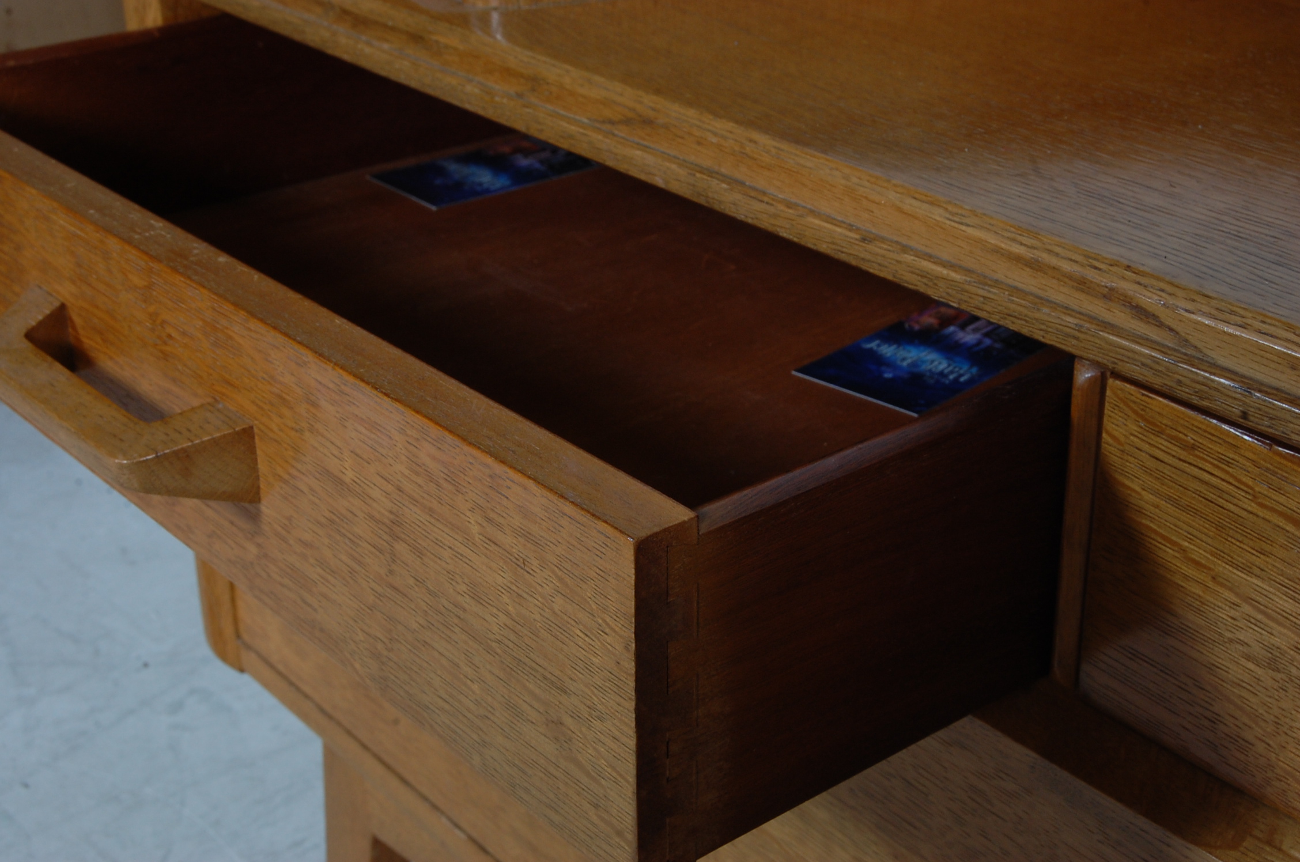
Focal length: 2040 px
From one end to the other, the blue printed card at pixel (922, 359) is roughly 3.3 inches.
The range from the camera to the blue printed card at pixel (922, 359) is 27.8 inches.
